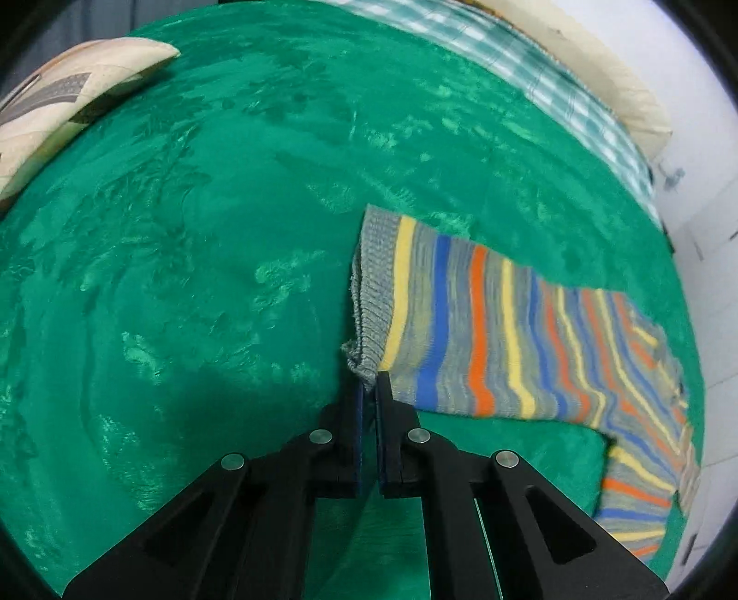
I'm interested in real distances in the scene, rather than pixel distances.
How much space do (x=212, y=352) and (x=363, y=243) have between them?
0.095 m

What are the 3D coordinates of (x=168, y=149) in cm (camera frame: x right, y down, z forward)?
(-14.2, -11.3, 14.5)

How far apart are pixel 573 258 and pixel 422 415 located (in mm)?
231

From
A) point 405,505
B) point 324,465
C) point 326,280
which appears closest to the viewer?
point 324,465

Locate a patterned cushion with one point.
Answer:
(64,100)

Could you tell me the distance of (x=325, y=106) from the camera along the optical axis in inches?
8.17

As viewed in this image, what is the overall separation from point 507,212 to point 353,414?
0.713 ft

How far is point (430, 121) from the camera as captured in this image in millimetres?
248

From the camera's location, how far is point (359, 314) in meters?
0.135

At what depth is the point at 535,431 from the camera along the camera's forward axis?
14.2 centimetres

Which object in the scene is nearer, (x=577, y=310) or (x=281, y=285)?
(x=281, y=285)

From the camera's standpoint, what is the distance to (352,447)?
2.72 inches

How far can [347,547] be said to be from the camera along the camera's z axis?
0.093 m

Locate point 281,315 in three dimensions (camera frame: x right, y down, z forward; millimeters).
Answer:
(-39, 5, 127)

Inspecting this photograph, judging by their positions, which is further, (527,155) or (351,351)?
(527,155)

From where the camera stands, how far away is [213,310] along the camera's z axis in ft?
0.389

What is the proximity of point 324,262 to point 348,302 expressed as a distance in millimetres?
25

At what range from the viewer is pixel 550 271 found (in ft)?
0.668

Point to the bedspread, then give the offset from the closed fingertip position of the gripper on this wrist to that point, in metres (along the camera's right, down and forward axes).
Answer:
[184, 276], offset (-0.089, -0.049, -0.011)
